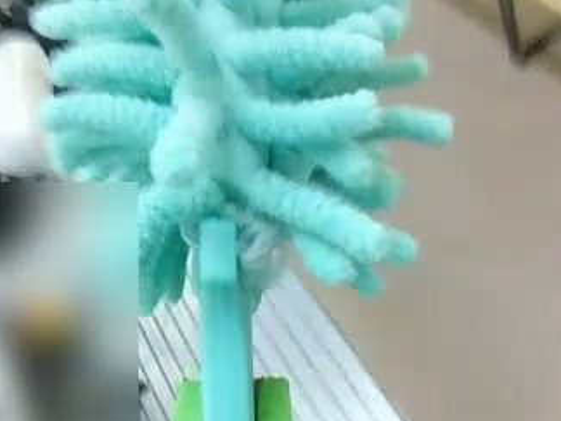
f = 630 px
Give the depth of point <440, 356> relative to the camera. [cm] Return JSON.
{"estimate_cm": 67.1}
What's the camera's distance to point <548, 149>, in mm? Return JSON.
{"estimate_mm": 733}
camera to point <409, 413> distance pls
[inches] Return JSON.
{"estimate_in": 25.8}
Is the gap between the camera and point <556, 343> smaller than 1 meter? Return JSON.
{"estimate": true}
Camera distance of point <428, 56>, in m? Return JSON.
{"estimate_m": 0.878}
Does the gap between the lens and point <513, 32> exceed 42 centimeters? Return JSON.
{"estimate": true}
